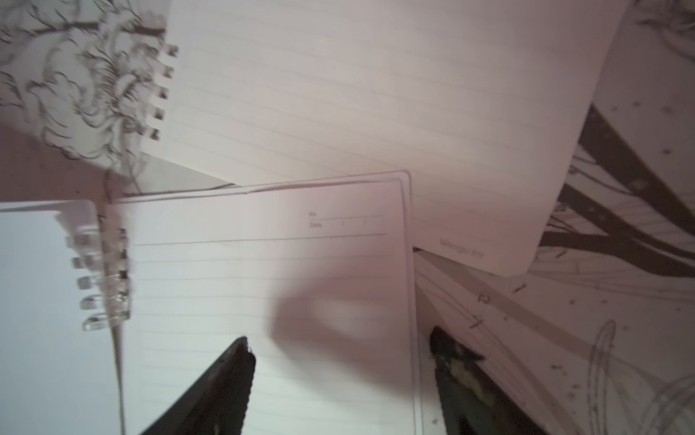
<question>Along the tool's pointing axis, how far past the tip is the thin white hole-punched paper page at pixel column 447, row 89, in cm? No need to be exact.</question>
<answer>4 centimeters</answer>
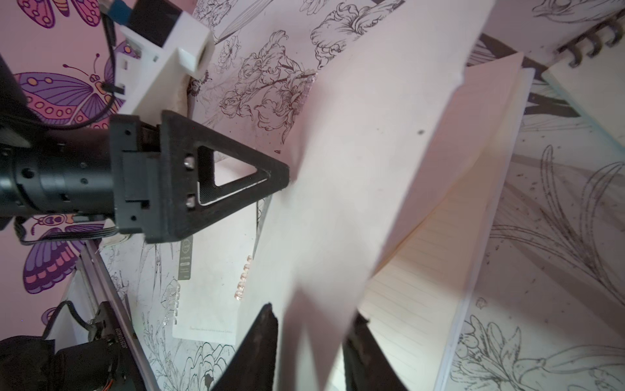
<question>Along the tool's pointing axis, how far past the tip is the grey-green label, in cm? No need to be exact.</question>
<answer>18 centimeters</answer>
